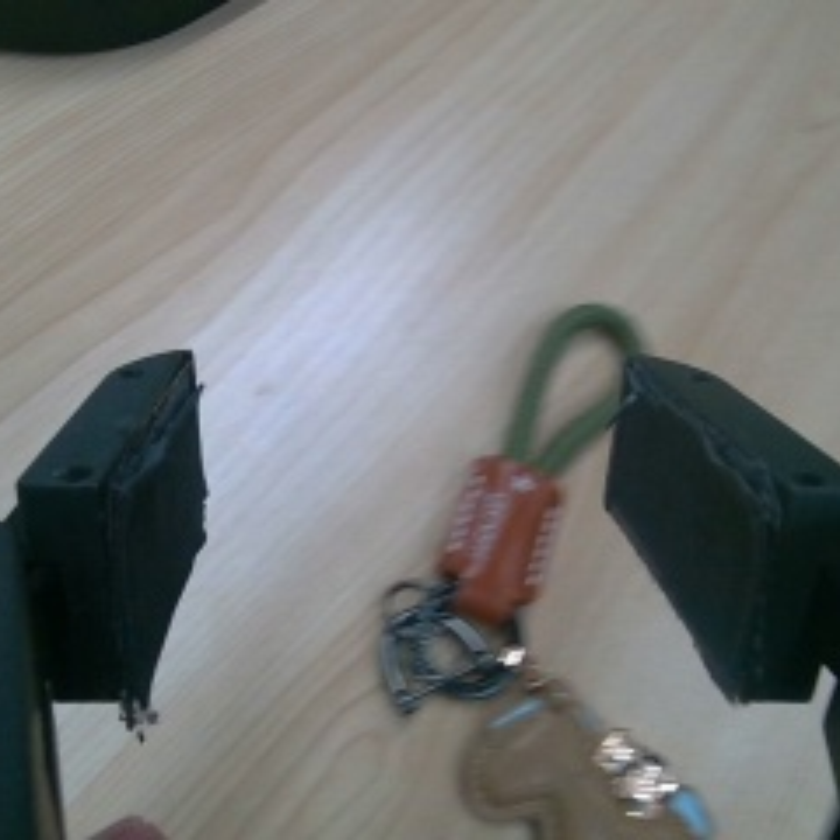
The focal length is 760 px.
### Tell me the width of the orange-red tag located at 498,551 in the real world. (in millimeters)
25

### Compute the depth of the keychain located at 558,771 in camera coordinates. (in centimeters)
17.4

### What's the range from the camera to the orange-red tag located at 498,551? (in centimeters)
18.9

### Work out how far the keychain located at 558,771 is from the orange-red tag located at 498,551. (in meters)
0.052

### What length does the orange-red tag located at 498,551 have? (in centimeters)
4.1

